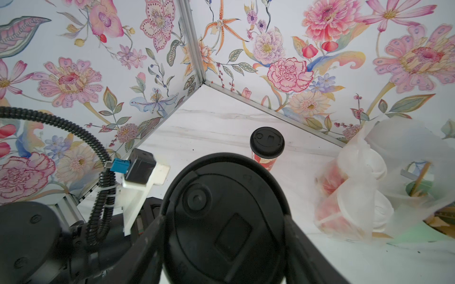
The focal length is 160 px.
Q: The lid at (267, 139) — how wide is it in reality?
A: 85 millimeters
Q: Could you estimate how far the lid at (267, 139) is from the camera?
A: 411 millimeters
